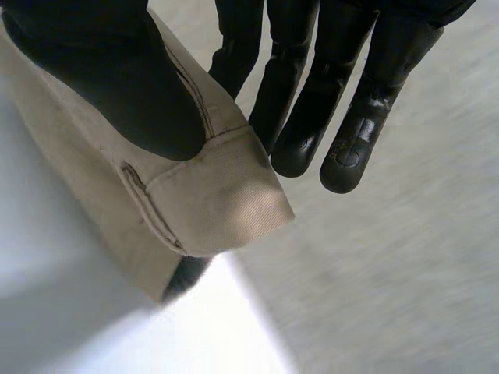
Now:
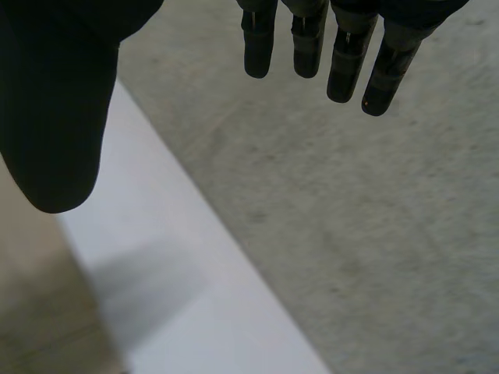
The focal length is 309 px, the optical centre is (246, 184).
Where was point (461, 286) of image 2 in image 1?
[416, 307]
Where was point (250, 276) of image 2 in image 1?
[226, 275]
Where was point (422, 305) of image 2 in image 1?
[379, 320]
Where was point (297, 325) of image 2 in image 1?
[264, 326]
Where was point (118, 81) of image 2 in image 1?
hidden
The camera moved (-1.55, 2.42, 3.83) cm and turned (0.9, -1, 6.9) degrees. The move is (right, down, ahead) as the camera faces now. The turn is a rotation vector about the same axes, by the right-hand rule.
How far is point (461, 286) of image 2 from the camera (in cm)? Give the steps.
Same point in image 1: (416, 307)
Lens distortion: small
Corrected for the turn = (416, 307) rotated by (-0.9, 1, -6.9) degrees = (438, 292)
Disparity in x = 438 - 461 = -23 px
Pixels from centre = 438 - 246 = 192 px
Depth = (focal length × move right - pixels from centre × move ahead) / disparity = (309 × (-1.55) - 192 × 3.83) / (-23) = (-478.95 - 735.36) / (-23) = -1214.31 / (-23) = 52.8 cm
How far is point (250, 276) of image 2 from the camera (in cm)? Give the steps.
Same point in image 1: (226, 275)
Lens distortion: small
Corrected for the turn = (226, 275) rotated by (-0.9, 1, -6.9) degrees = (243, 282)
Disparity in x = 243 - 250 = -7 px, too small to triangulate
Depth ≈ 59.6 cm
